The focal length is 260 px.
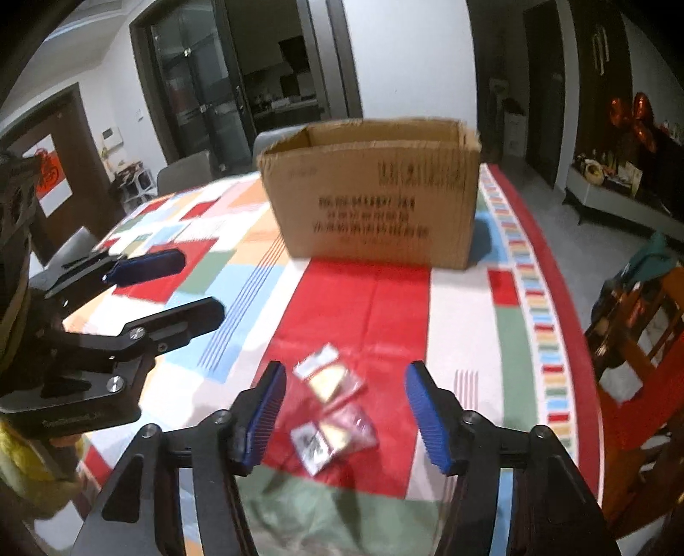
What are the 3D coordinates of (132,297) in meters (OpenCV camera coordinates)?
(-0.403, 0.004, 0.377)

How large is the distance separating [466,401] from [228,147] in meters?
1.978

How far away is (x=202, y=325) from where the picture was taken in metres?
0.115

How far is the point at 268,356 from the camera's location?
25.3cm

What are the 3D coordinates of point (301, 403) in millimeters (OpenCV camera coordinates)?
(-39, 94, 212)

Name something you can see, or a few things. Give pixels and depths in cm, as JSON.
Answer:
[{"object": "snack packets", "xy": [335, 433], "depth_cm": 18.1}, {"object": "counter", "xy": [461, 300], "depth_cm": 26.3}, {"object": "cardboard box", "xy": [371, 193], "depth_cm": 24.7}]

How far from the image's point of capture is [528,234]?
1.046 ft

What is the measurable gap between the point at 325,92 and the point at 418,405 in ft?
5.692

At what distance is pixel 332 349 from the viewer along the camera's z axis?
24.6 centimetres

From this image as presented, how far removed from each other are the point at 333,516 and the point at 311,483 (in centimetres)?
3.2

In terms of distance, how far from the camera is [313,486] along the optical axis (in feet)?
0.526

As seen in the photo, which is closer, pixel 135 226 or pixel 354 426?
pixel 354 426

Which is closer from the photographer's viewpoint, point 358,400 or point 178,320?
point 178,320

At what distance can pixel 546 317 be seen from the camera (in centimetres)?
22.4

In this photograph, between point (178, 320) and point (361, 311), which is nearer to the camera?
point (178, 320)

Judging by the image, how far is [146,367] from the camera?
0.082 m

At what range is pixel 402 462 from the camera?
165 millimetres

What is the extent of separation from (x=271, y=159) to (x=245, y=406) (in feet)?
0.812
